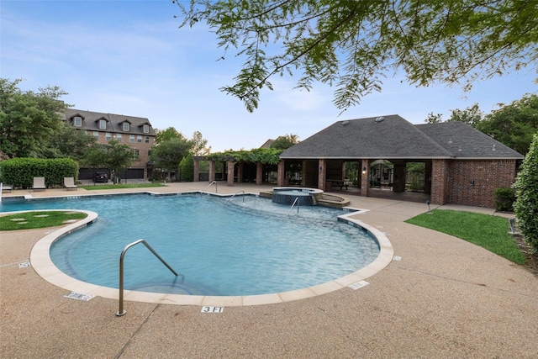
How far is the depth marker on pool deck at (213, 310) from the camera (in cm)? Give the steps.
Opposite edges: (201, 309), (223, 309)
Real span: about 32.1 cm
Span in pixels = 223 - 201 = 22 px
Focal length: about 260 px
Distance = focal length * real span / span in pixels = 260 * 32.1 / 22 = 379.4 cm
